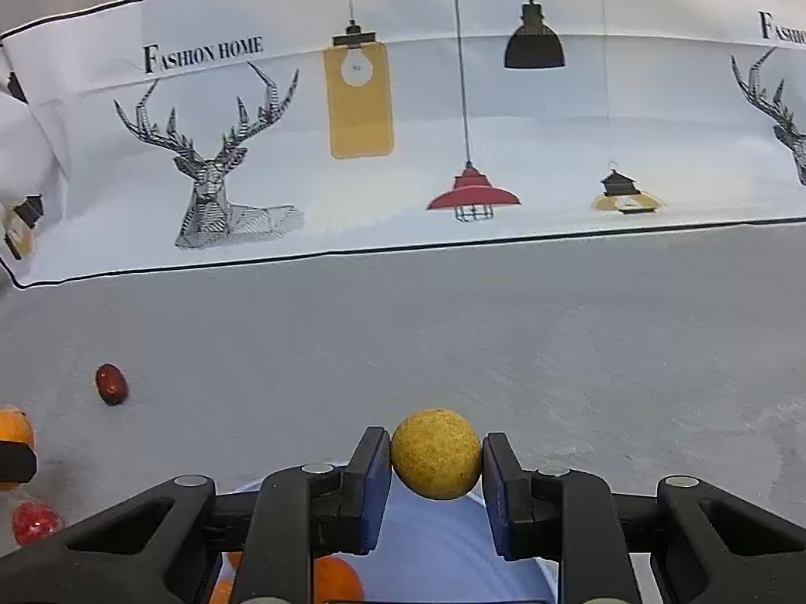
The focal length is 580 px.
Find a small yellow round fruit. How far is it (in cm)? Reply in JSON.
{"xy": [434, 453], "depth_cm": 13.1}
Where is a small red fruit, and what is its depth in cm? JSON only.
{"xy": [33, 522], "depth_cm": 25.3}
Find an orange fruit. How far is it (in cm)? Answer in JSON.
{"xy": [337, 578], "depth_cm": 23.1}
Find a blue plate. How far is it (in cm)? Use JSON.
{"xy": [434, 564], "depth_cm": 25.6}
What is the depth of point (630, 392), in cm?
33.4
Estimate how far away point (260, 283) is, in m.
0.443
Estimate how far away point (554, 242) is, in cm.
45.5
